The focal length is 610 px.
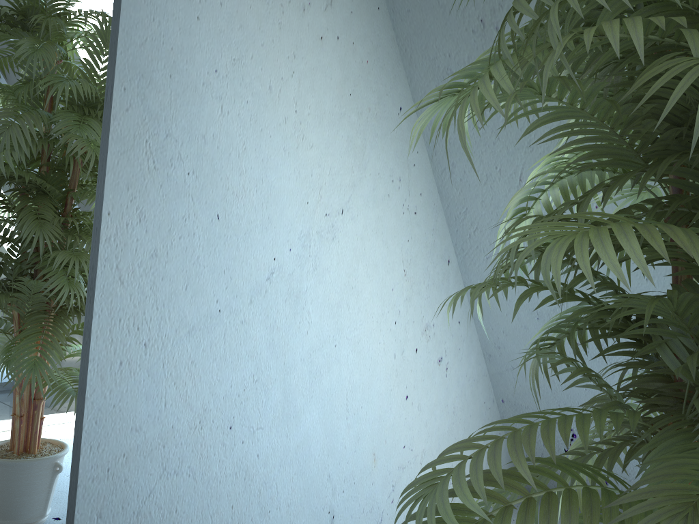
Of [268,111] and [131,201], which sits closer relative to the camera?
[131,201]

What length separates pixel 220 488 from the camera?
4.86ft

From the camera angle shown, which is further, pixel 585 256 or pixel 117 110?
pixel 117 110

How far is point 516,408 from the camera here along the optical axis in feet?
8.57

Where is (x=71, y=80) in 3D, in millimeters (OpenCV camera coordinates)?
(-538, -352, 1170)

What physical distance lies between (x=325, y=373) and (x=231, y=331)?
1.28 ft

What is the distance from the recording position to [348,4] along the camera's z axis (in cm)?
177

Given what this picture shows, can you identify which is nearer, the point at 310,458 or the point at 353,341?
the point at 310,458

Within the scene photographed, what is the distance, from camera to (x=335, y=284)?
5.85 feet

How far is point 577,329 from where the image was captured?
953 millimetres

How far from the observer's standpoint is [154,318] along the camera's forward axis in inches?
51.9

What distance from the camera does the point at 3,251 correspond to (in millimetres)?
1090

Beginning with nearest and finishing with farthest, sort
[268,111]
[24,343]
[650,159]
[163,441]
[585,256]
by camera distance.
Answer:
[585,256], [650,159], [24,343], [163,441], [268,111]

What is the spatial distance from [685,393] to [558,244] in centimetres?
37

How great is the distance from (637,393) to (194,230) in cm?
96

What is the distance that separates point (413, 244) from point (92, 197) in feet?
3.77

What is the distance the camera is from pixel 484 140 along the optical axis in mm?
1983

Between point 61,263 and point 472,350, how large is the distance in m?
1.71

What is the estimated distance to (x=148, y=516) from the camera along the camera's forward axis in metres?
1.33

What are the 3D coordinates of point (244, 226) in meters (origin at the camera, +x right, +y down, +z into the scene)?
(-0.26, -0.09, 1.50)

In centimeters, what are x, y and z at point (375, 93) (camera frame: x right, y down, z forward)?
(8, -53, 189)

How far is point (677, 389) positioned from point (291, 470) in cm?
109

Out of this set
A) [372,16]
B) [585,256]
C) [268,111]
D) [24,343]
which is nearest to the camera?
[585,256]
